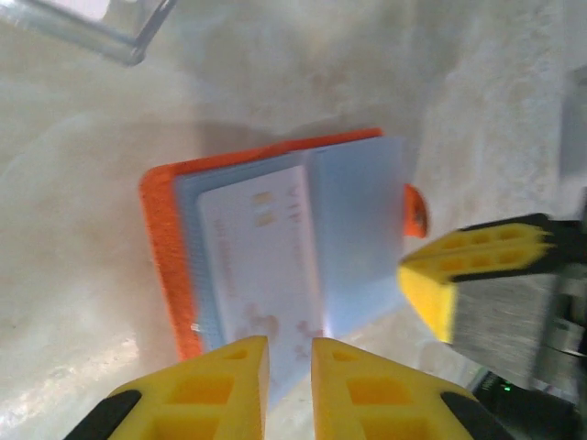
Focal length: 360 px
**Question:** What depth does the camera see the table at pixel column 74, row 165 at? Measure in millimeters. Number only.
**Answer:** 109

**Question:** Which object, the white card at pixel column 261, row 266 or the surface at column 426, row 83, has more distance to the camera?
**Answer:** surface at column 426, row 83

**Question:** Which of the card holder at pixel column 162, row 266 and the surface at column 21, row 122 is at the greater distance from the camera?
**Answer:** card holder at pixel column 162, row 266

**Question:** Given the surface at column 81, row 62 and the surface at column 310, row 194, return the one farther from the camera.
**Answer:** surface at column 310, row 194

**Question:** If I'm looking through this camera, how far away is the surface at column 31, row 295? Measure in millimeters. Number only.
**Answer:** 105

**Question:** From this vantage point, how far off is the surface at column 382, row 281? Measure in millimeters. Number only.
**Answer:** 195

**Question:** How far apart are the card holder at pixel column 162, row 266 and the white card at pixel column 261, row 266 in real space, point to point? Measure in millimeters. Number only.
**Answer:** 35

**Question:** Tell me how far it is between the table at pixel column 74, row 165 and the surface at column 426, row 83. Measure in millimeters. Number only.
**Answer:** 212

